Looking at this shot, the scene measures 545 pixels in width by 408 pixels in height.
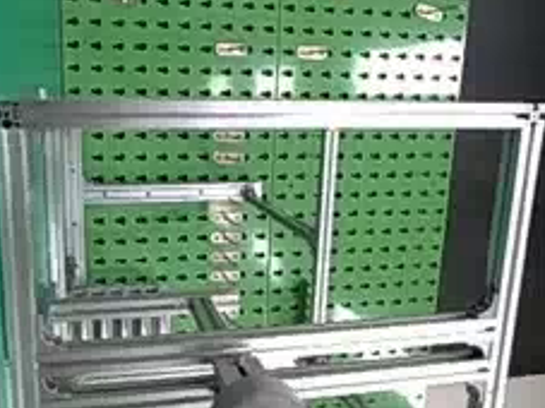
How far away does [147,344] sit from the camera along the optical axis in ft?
1.341

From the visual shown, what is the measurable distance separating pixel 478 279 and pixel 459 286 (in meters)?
0.075

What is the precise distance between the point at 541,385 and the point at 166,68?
5.340ft

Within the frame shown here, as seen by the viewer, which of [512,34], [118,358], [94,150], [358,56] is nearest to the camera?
[118,358]

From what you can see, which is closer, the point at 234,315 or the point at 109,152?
the point at 109,152

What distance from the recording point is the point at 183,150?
3.985 feet

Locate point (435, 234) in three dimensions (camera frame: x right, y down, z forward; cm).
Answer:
(43.3, 8.2, 149.2)

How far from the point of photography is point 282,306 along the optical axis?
1382 mm

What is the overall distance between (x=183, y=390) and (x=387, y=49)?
1122 millimetres

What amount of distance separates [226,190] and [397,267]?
54.2 cm

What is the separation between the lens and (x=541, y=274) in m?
1.754

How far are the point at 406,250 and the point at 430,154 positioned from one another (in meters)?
0.263

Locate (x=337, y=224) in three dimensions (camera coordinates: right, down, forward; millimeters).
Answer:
(161, 53, 1388)

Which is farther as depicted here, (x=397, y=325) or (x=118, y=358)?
(x=397, y=325)

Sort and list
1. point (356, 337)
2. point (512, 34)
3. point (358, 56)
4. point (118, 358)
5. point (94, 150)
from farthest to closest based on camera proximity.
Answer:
point (512, 34) → point (358, 56) → point (94, 150) → point (356, 337) → point (118, 358)

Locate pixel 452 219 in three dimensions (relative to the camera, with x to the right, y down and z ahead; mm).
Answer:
(495, 44, 1551)

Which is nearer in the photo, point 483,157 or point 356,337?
point 356,337

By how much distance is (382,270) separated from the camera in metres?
1.461

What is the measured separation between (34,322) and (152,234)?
860 mm

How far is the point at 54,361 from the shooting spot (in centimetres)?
38.1

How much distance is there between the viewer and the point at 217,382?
1.391 ft

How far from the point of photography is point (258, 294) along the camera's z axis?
1.352 meters

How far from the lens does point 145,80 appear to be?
1.156 metres
